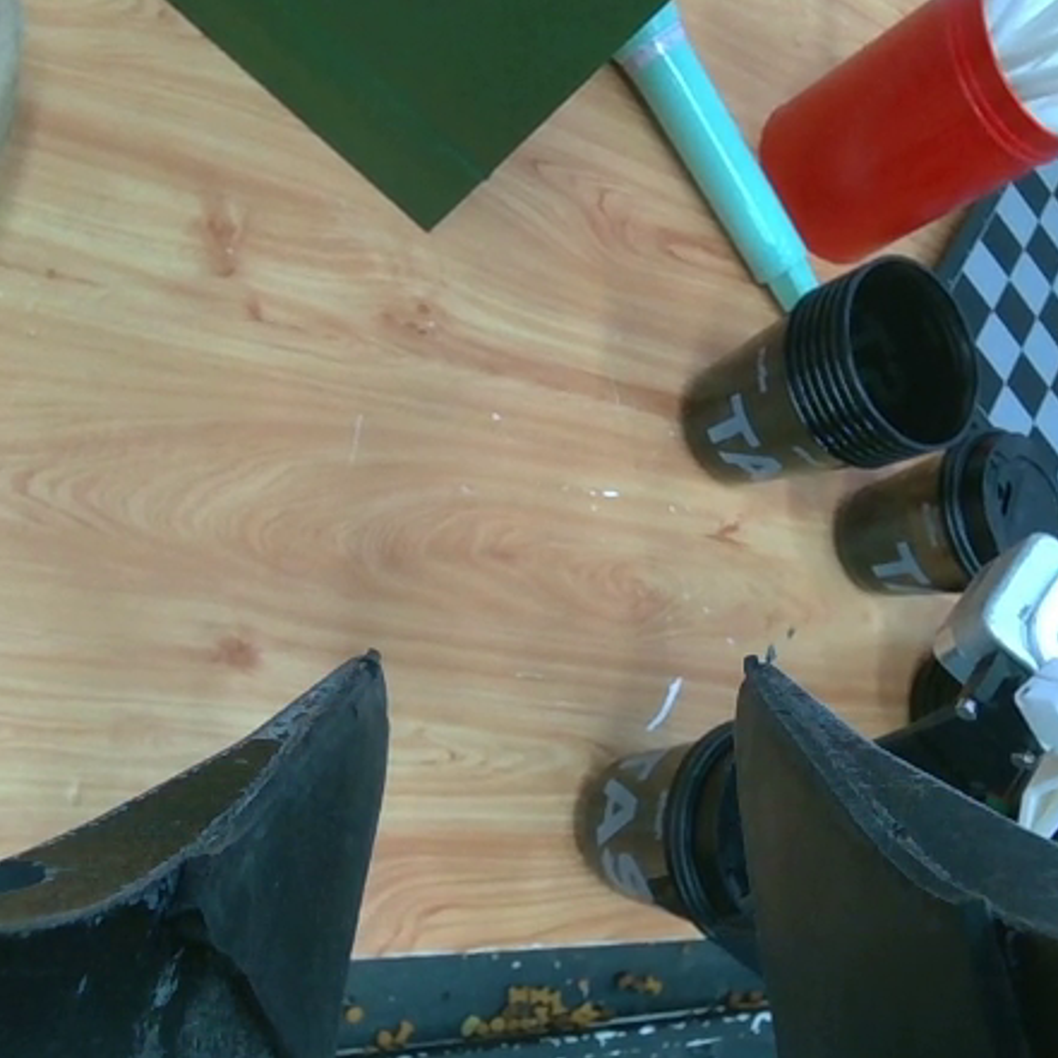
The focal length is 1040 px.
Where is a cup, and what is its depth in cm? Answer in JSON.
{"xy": [845, 392], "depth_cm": 43.9}
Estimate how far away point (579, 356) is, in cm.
51.8
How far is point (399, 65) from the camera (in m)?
0.402
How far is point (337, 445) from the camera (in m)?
0.439
